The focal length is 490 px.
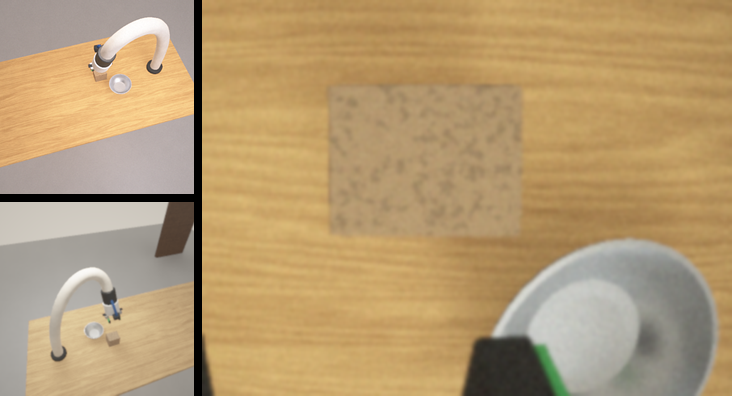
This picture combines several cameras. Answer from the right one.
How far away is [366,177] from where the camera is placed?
0.164 meters

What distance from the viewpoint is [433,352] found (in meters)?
0.245

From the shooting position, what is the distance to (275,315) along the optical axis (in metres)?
0.233

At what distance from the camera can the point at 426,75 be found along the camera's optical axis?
22.7 centimetres

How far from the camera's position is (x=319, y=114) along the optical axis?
223 millimetres

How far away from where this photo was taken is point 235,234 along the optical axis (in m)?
0.225

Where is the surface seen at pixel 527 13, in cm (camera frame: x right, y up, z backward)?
(3.3, 8.9, -22.9)

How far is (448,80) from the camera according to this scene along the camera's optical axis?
229mm

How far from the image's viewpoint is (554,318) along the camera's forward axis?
246 millimetres

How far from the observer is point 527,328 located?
9.57 inches
